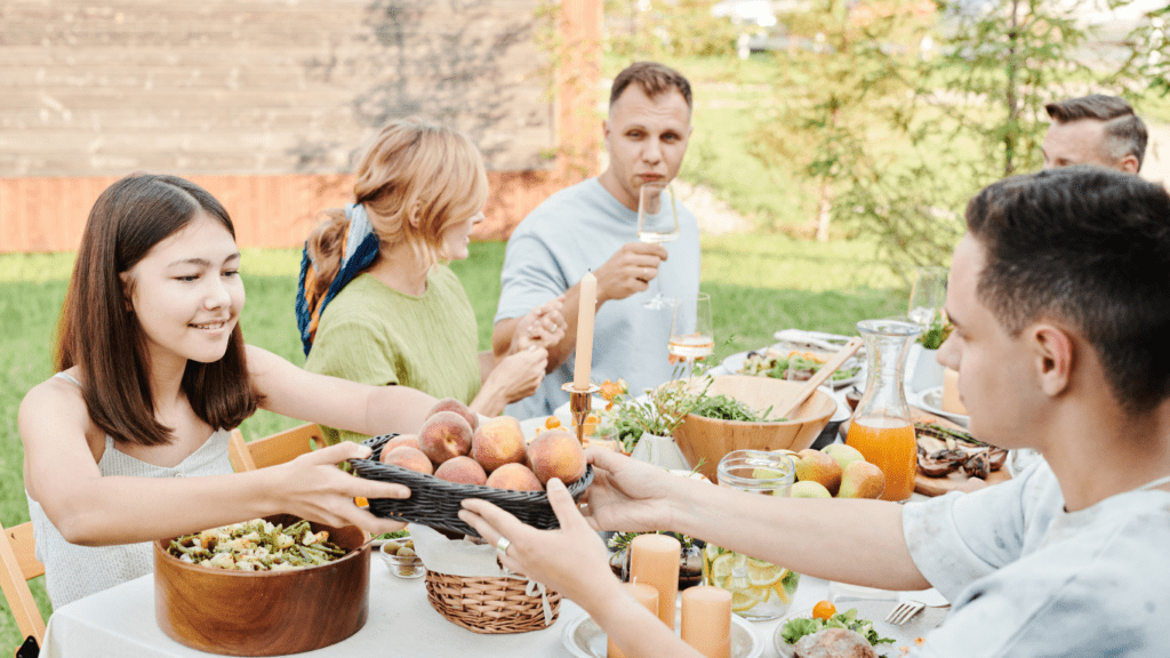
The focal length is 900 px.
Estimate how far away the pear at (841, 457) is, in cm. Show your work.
Edge pixels: (820, 450), (864, 460)
Physical size ≈ 10.3 cm
Size in the image = sqrt((864 - 820)^2 + (460 - 450)^2) = 45 px
Distance from the camera = focal length * physical size / size in the image = 900 * 10.3 / 45 = 206.0 cm
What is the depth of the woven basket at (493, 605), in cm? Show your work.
Edge pixels: (428, 598), (558, 610)
Physical size ≈ 23.0 cm
Size in the image = sqrt((558 - 428)^2 + (610 - 598)^2) = 131 px
Distance from the camera = focal length * physical size / size in the image = 900 * 23.0 / 131 = 158.0 cm
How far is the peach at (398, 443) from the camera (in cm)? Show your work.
Edge pixels: (381, 450), (417, 440)
Physical size ≈ 6.7 cm
Size in the image = sqrt((417 - 381)^2 + (450 - 440)^2) = 37 px
Distance from the camera = focal length * physical size / size in the image = 900 * 6.7 / 37 = 163.0 cm
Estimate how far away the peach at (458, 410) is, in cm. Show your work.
Edge pixels: (429, 411), (478, 423)
Physical size ≈ 9.4 cm
Size in the image = sqrt((478 - 429)^2 + (423 - 411)^2) = 50 px
Distance from the camera = focal length * physical size / size in the image = 900 * 9.4 / 50 = 169.2 cm
